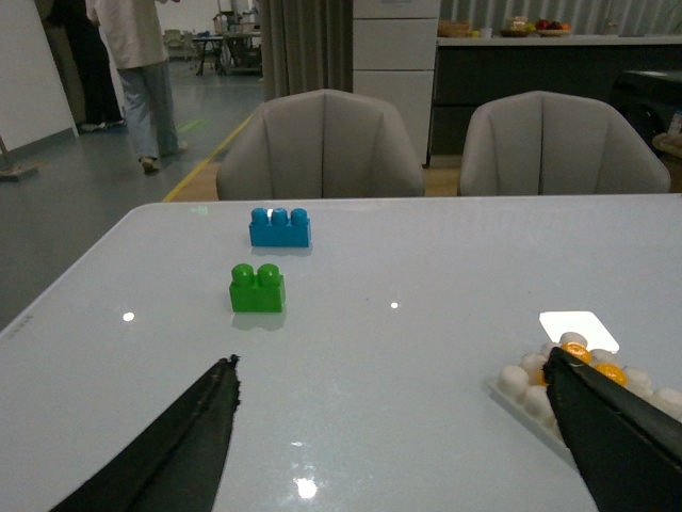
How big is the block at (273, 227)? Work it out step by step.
True span ≈ 9.7 cm
Endpoints: (249, 227), (309, 227)
Span in the image = 309 − 249 = 60 px
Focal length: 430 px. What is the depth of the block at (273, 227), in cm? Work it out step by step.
Distance = focal length × true span ÷ span in the image = 430 × 9.7 ÷ 60 = 69.5 cm
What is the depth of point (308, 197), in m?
1.07
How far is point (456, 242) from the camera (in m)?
0.71
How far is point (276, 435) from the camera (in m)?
0.39
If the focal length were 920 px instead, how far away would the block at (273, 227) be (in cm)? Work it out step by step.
Distance = focal length × true span ÷ span in the image = 920 × 9.7 ÷ 60 = 148.7 cm
